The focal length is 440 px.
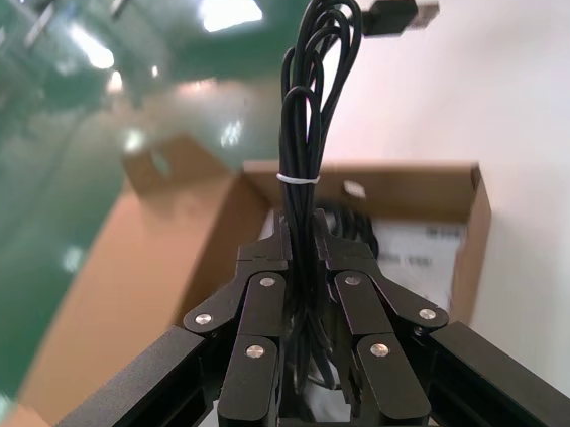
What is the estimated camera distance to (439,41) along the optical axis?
0.413 metres

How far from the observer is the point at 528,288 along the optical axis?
26.4cm

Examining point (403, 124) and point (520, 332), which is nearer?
point (520, 332)

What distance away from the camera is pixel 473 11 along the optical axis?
40.8cm

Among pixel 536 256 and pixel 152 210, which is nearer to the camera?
pixel 536 256

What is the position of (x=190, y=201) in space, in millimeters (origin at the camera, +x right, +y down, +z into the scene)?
(-88, -11, 404)

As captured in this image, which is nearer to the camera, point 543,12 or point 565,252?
point 565,252

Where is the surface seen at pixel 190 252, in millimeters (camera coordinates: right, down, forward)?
(-78, 32, 360)

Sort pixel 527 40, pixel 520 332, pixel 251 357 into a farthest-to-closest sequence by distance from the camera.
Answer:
pixel 527 40, pixel 520 332, pixel 251 357

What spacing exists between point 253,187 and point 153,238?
0.116 metres

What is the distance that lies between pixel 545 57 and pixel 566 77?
2.7 cm

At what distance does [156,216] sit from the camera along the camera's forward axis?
0.431 meters

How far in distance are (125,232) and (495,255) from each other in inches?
14.01

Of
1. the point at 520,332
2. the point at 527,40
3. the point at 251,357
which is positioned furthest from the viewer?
the point at 527,40

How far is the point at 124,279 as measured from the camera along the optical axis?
411mm

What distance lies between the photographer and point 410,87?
40.2 cm

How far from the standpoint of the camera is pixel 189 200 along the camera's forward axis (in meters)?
0.404

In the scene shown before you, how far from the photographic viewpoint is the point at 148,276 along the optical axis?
38.4 cm

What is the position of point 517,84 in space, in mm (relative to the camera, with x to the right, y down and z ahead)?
(178, -100, 343)

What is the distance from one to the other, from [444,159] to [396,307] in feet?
0.846

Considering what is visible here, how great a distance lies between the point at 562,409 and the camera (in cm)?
8.1

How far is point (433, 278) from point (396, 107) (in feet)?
0.570
